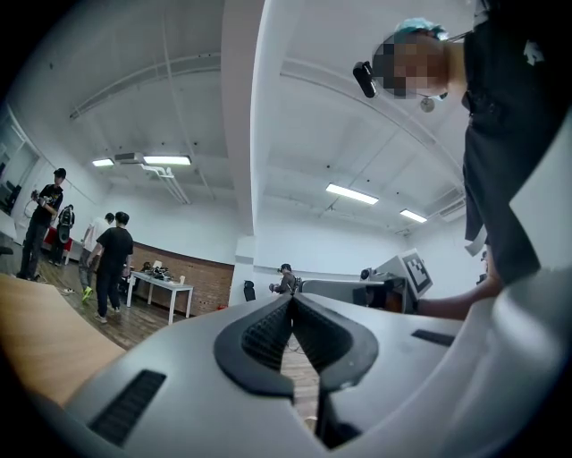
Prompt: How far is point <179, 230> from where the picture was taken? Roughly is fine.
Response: ~2.9 meters

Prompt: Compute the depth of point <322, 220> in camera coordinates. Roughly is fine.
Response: ~3.8 meters

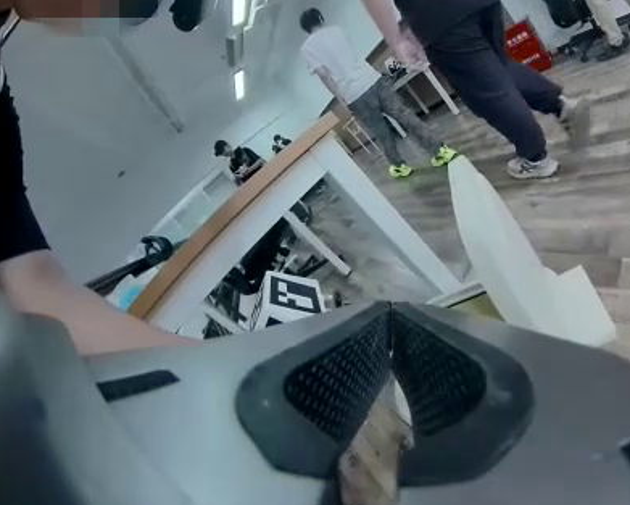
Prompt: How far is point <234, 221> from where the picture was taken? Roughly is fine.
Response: ~0.4 meters

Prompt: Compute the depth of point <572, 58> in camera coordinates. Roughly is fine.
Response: ~0.8 meters

